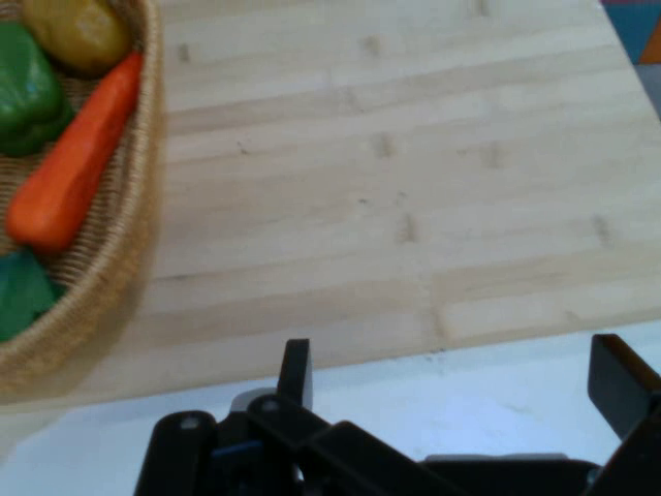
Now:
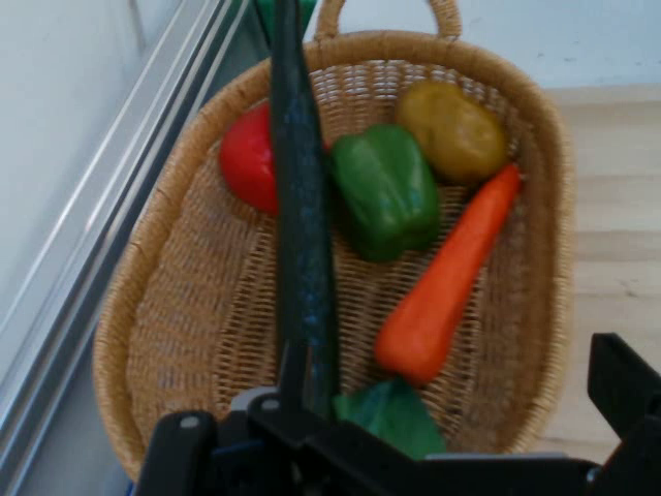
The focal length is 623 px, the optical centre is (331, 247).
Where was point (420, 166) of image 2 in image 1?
[37, 58]
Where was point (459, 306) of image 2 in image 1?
[85, 178]
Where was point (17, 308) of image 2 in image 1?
out of view
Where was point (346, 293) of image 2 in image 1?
out of view
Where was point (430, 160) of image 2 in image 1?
[53, 53]
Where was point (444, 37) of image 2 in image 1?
out of view
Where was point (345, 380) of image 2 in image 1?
out of view
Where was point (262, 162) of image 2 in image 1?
out of view
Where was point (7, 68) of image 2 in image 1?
out of view
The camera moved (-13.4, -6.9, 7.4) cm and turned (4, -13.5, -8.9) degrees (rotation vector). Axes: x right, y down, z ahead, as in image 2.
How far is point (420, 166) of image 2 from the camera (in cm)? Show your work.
In image 1: (37, 58)
Lens distortion: small
Corrected for the turn = (37, 58) rotated by (-4, 13.5, 8.9) degrees = (230, 88)
Parallax in x = 230 - 420 = -190 px
Pixels from centre = 230 - 331 = -101 px
Depth = (focal length · move right - pixels from centre · move ahead) / parallax = (623 · (-13.4) - (-101) · 7.4) / (-190) = (-8348.2 - (-747.4)) / (-190) = -7600.8 / (-190) = 40.0 cm
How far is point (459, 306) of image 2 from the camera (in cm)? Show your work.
In image 1: (85, 178)
Lens distortion: small
Corrected for the turn = (85, 178) rotated by (-4, 13.5, 8.9) degrees = (253, 201)
Parallax in x = 253 - 459 = -206 px
Pixels from centre = 253 - 331 = -78 px
Depth = (focal length · move right - pixels from centre · move ahead) / parallax = (623 · (-13.4) - (-78) · 7.4) / (-206) = (-8348.2 - (-577.2)) / (-206) = -7771 / (-206) = 37.7 cm
